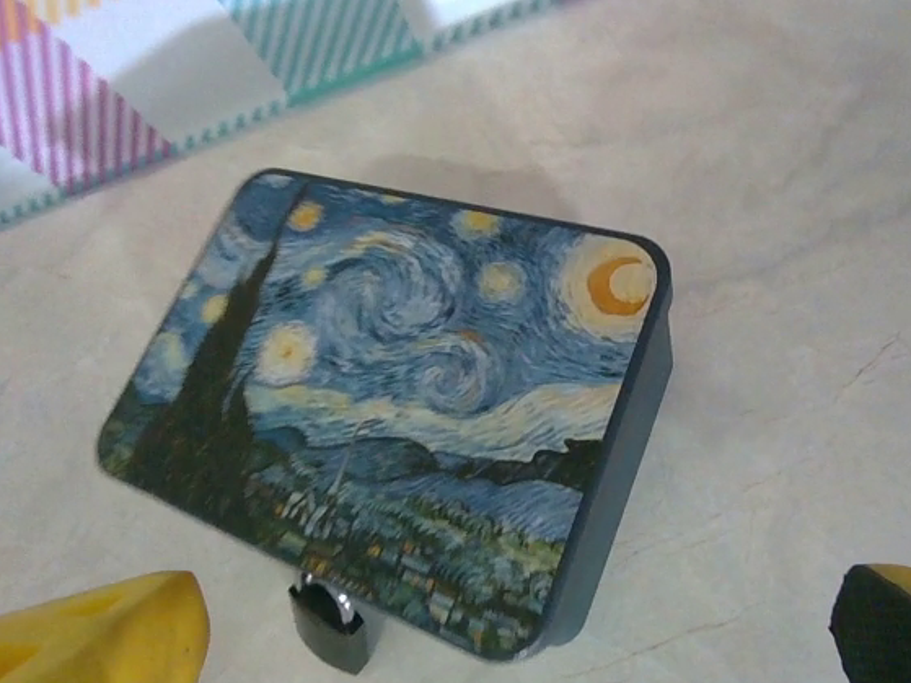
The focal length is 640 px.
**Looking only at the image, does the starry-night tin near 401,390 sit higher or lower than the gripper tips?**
higher

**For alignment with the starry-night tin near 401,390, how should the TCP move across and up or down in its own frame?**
left by 3.6 centimeters, down by 2.2 centimeters

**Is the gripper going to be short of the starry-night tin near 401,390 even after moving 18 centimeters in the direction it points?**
no

